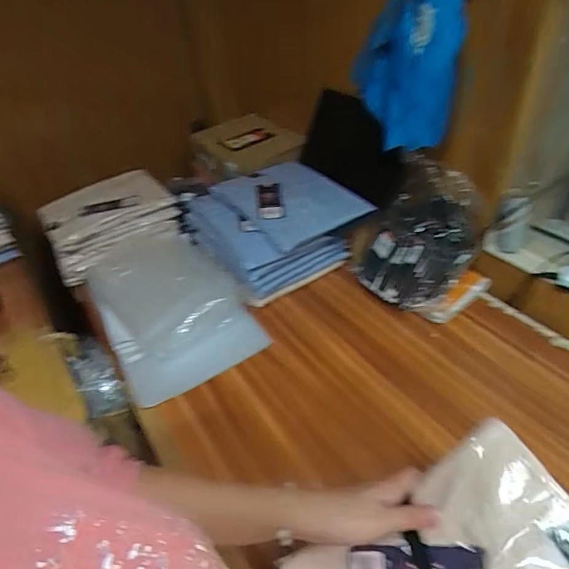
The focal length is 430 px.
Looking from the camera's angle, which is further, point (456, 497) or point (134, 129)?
point (134, 129)

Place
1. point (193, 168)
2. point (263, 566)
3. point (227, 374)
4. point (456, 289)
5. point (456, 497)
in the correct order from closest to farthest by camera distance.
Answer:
point (456, 497) → point (263, 566) → point (227, 374) → point (456, 289) → point (193, 168)

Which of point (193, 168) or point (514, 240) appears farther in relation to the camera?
point (193, 168)

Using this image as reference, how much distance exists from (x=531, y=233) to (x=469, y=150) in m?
0.18

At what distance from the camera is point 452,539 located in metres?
0.35

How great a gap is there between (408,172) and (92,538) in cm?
75.0

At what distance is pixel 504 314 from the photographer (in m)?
0.74

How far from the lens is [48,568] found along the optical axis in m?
0.19

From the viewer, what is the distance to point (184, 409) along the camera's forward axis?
65.3 cm

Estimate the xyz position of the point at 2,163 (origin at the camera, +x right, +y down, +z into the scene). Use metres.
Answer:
(-0.661, -0.283, 1.008)

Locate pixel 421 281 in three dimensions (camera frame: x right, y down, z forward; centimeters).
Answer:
(23.5, -0.6, 73.5)

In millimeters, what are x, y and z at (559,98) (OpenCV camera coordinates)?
(422, -286, 659)

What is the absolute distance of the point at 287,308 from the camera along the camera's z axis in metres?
0.80

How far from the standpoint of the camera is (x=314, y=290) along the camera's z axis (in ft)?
2.78

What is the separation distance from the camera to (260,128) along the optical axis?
3.672 ft

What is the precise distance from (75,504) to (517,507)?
323 millimetres

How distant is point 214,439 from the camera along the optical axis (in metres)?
0.62

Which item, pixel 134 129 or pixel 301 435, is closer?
pixel 301 435

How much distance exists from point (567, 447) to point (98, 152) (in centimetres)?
141.8

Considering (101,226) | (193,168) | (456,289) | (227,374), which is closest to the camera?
(227,374)

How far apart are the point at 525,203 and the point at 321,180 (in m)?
0.37

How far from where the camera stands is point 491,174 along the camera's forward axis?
0.75 m

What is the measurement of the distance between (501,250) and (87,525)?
2.491 ft
